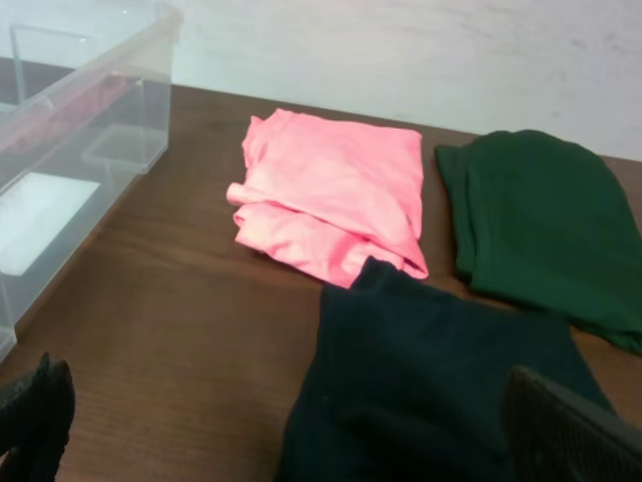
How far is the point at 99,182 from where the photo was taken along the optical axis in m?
0.319

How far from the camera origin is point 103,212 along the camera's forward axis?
1.137ft

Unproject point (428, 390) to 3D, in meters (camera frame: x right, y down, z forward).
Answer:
(0.059, 0.082, 0.244)

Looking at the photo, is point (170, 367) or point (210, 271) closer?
point (170, 367)

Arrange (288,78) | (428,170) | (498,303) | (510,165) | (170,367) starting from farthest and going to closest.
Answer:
1. (288,78)
2. (428,170)
3. (510,165)
4. (498,303)
5. (170,367)

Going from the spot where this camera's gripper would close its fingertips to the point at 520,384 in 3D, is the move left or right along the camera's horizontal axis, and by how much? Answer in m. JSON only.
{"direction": "right", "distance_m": 0.049}

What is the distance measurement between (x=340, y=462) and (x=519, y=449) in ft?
0.465

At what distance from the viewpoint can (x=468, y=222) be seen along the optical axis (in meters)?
0.380

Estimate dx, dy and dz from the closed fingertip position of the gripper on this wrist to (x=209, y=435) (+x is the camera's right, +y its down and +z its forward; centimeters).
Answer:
(-5.3, 7.1, 13.6)

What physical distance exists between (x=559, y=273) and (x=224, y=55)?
1.545ft

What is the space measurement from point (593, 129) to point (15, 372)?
68.5 centimetres

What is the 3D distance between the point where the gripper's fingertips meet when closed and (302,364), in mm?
187

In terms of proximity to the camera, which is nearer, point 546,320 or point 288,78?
point 546,320

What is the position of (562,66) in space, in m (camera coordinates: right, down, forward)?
(0.295, -0.215, 0.553)

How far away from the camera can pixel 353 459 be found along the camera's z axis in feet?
0.708

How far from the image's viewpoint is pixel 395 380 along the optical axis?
0.810ft

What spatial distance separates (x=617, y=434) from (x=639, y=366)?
31.7 centimetres

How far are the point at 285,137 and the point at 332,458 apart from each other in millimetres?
333

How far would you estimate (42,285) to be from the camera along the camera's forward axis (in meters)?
0.274

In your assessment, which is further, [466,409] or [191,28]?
[191,28]

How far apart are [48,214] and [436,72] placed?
1.590 ft

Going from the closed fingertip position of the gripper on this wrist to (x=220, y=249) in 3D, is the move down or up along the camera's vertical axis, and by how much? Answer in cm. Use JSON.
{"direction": "up", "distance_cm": 2.7}

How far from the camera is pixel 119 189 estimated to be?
1.196ft

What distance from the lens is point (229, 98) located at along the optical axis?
0.575 meters

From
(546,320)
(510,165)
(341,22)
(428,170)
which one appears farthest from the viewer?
(341,22)

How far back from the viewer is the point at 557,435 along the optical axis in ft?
0.265

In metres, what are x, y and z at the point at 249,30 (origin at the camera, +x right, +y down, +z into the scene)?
(-0.092, -0.270, 0.547)
